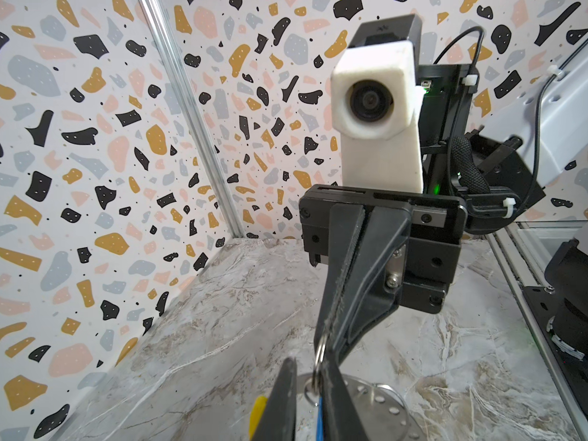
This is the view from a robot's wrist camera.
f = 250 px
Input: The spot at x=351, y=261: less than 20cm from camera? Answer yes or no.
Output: Yes
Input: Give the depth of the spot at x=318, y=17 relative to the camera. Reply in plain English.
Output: Roughly 53.3cm.
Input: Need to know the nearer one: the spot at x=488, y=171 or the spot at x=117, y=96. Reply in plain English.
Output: The closer one is the spot at x=488, y=171.
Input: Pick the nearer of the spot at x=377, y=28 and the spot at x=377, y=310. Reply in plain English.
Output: The spot at x=377, y=28, it seems.
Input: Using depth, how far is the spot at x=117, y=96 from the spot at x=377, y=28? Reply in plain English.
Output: Looks like 62.9cm.
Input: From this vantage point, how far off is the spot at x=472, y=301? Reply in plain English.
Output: 42.4cm from the camera.
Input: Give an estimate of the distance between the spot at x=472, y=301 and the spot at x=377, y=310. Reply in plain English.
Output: That's roughly 40.7cm.
